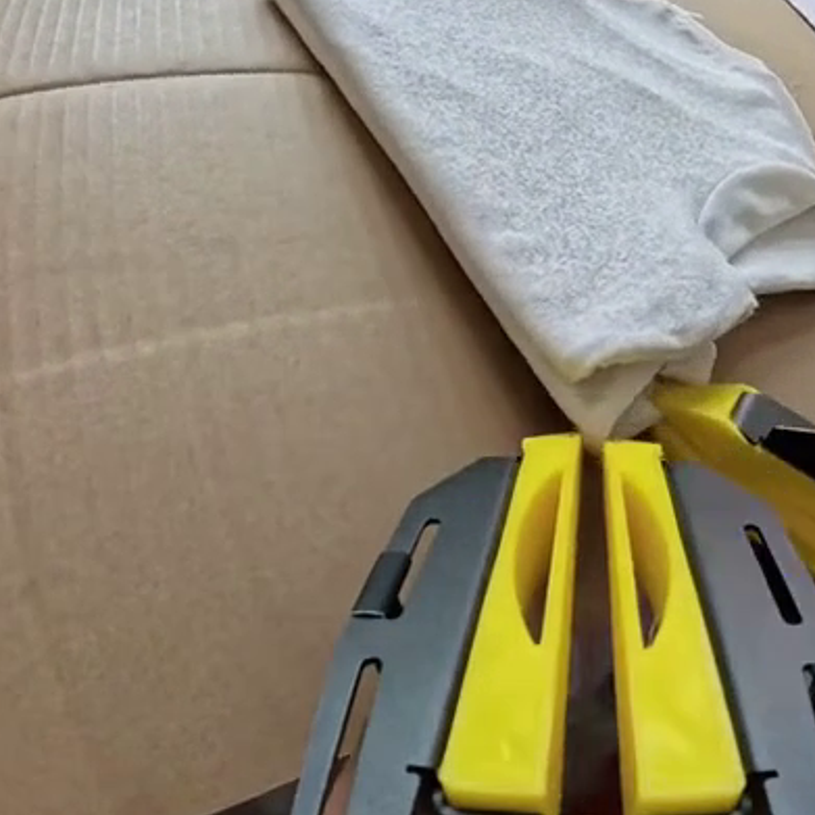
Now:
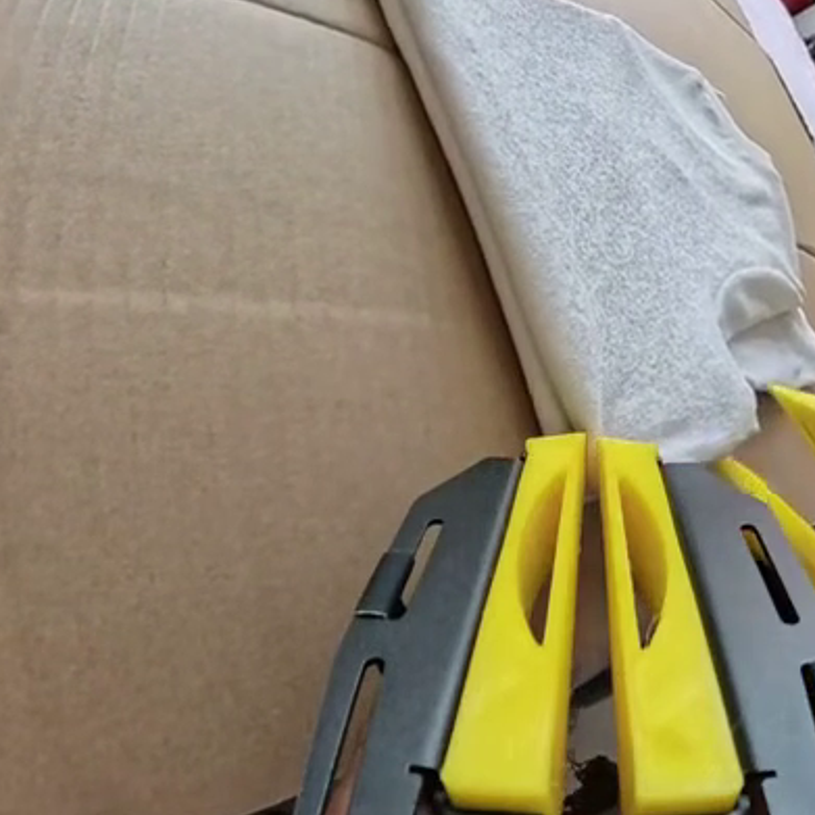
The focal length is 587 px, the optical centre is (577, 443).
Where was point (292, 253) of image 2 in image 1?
[244, 277]
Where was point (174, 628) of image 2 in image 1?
[178, 626]
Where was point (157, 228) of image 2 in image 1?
[119, 291]
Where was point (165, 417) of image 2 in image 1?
[148, 446]
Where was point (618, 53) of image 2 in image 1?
[559, 4]
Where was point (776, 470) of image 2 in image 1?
out of view
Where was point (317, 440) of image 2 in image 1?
[291, 436]
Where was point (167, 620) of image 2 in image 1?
[171, 619]
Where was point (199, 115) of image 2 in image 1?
[140, 187]
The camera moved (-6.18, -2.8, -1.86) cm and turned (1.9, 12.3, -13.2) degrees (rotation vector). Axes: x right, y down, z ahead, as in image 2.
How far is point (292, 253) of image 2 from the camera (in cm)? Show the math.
In image 1: (244, 277)
Lens distortion: too large to triangulate
Estimated depth ~ 23.2 cm
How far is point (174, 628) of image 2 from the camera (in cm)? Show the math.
In image 1: (178, 626)
Lens distortion: too large to triangulate
Estimated depth ~ 16.3 cm
